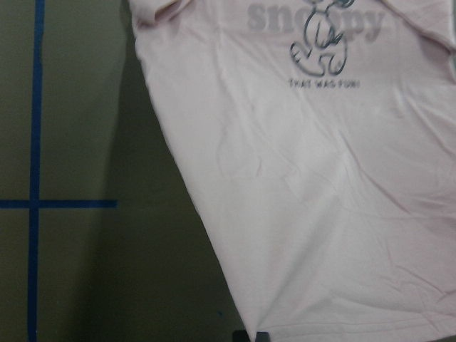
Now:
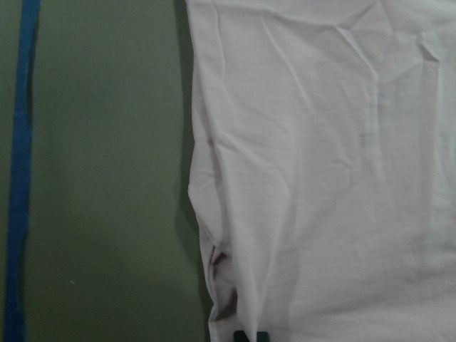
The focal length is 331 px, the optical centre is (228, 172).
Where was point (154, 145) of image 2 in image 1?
out of view
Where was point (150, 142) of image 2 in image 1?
out of view
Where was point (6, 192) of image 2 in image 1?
out of view
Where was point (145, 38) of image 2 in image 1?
out of view
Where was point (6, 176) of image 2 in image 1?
out of view
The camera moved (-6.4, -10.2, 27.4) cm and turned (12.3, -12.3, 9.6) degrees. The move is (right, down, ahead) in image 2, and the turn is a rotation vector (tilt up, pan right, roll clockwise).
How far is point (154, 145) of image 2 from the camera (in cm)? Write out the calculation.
Same point in image 1: out of view, so can't triangulate
Estimated depth ≈ 19.1 cm
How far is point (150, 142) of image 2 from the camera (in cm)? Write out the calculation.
Same point in image 1: out of view, so can't triangulate
Estimated depth ≈ 19.1 cm
